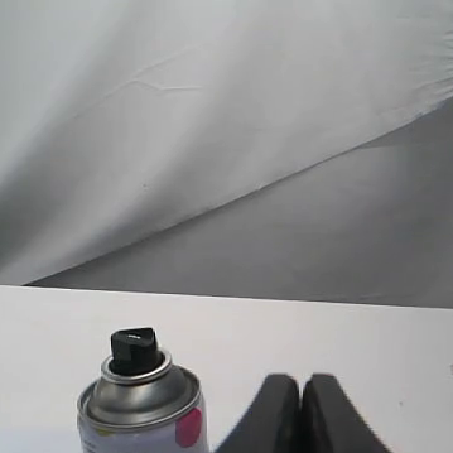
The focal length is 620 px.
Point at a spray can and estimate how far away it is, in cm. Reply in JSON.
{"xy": [140, 434], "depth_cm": 28.3}
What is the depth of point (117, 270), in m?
1.10
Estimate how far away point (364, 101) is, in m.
0.91
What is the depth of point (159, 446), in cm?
28.7
